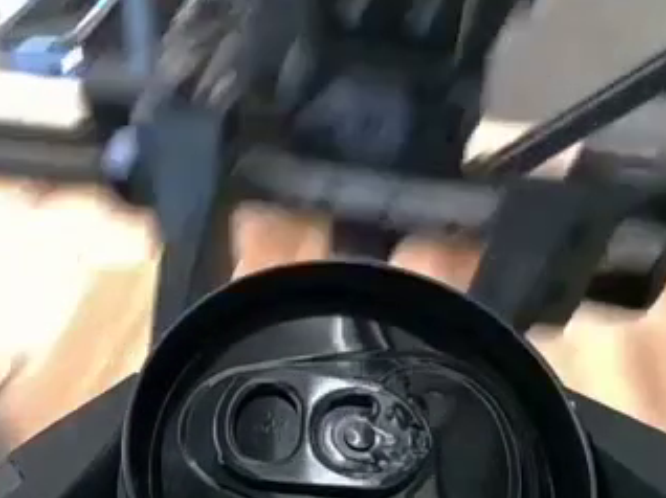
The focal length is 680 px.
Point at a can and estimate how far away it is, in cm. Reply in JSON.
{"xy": [354, 492], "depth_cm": 7.6}
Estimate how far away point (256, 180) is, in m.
0.204
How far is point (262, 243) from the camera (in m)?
0.525
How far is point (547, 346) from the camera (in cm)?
46.3
